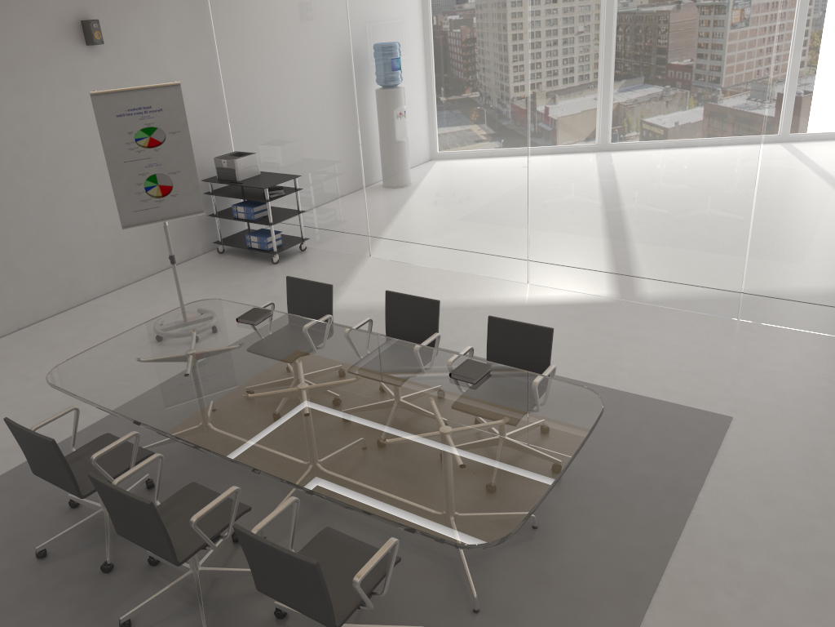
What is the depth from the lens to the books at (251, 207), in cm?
793.5
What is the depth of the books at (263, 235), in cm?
798.0
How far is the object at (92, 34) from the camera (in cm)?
668.4
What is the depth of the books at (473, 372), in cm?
391.0
